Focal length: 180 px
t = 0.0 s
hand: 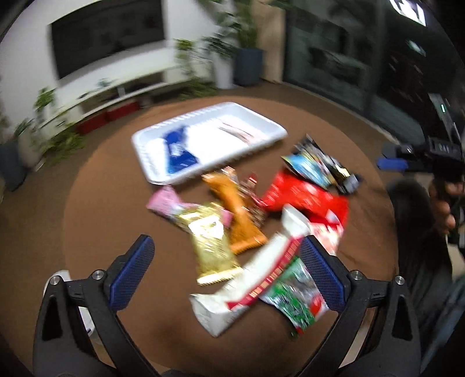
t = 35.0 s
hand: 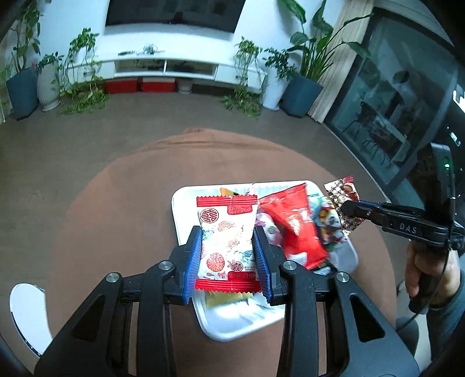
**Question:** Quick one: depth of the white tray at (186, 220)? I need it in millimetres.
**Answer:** 231

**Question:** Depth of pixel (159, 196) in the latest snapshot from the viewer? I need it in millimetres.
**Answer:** 265

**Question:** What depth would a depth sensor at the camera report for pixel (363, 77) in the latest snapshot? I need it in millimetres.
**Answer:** 1647

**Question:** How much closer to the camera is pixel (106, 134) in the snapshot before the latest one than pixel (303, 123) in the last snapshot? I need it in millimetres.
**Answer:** 571

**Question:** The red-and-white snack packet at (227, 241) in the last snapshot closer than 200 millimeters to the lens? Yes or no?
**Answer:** Yes.

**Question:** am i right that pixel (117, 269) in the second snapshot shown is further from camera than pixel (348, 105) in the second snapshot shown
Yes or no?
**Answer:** No.

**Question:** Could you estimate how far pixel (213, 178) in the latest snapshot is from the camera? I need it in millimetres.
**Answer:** 325

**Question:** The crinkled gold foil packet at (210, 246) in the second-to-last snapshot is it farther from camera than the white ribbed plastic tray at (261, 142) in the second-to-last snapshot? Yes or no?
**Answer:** No.

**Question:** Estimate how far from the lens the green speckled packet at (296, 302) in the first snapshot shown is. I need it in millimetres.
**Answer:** 161

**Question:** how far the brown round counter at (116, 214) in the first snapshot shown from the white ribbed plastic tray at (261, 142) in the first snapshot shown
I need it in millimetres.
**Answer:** 298

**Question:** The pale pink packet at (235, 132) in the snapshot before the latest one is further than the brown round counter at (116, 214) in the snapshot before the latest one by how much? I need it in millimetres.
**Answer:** 146

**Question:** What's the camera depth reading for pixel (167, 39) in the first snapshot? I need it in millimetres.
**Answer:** 1428

